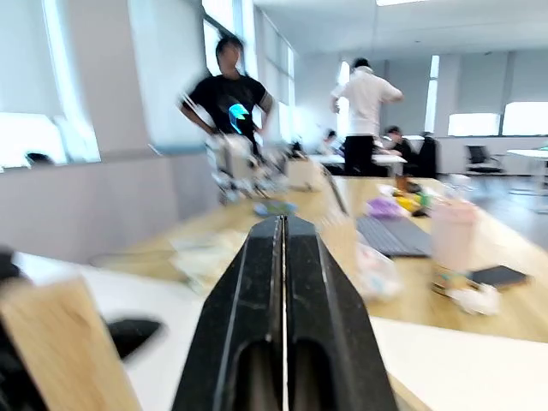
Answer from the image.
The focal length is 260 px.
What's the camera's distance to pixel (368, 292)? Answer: About 19.3 in.
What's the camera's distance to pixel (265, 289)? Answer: About 2.4 in.
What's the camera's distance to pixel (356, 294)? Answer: About 2.5 in.
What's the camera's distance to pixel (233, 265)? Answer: About 2.6 in.
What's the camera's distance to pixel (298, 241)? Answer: About 2.9 in.
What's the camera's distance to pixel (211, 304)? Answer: About 2.4 in.
